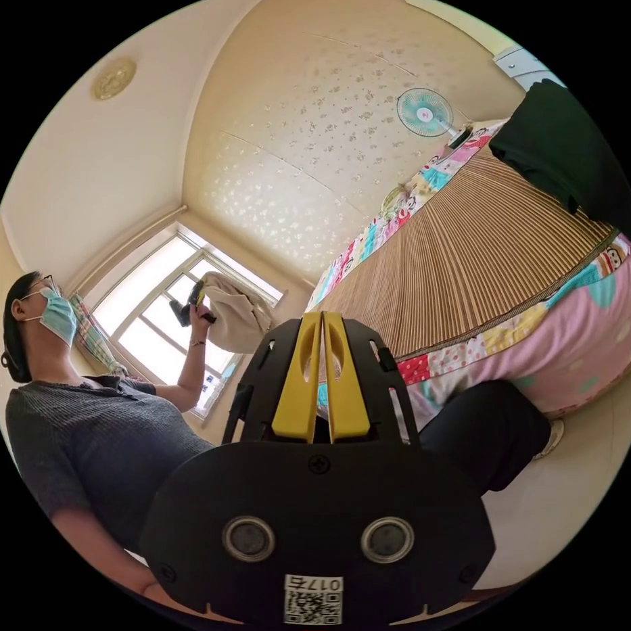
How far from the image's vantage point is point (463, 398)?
0.717ft

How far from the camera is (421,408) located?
30.4 cm

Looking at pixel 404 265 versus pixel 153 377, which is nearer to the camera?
pixel 404 265

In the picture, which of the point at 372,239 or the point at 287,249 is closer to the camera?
the point at 372,239

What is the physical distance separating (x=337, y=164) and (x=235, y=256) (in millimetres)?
1677

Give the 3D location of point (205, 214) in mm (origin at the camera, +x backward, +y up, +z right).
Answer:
(-2232, 1439, -1567)

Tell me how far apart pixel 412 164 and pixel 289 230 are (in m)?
1.41

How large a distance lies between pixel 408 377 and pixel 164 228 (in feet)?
10.09

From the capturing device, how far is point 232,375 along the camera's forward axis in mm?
1753

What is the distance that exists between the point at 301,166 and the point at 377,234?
3.323 feet

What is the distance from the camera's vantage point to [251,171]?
161.5cm

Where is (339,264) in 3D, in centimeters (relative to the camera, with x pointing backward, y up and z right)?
(-171.8, 46.8, 21.7)

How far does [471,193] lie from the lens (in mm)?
424

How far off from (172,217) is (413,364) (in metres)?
3.18

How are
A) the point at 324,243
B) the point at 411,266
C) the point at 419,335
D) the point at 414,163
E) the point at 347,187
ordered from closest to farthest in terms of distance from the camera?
1. the point at 419,335
2. the point at 411,266
3. the point at 414,163
4. the point at 347,187
5. the point at 324,243

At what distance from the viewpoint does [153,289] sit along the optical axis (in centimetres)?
185.5

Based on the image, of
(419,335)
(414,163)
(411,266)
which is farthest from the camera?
(414,163)

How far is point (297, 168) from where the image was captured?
58.07 inches

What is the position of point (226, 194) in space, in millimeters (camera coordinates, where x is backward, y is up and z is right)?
(-1916, 1474, -1092)

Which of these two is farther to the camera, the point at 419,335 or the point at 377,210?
the point at 377,210

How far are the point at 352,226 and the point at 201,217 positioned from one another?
7.146 ft

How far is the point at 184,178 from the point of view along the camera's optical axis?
1862 mm

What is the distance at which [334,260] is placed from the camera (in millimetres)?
2082
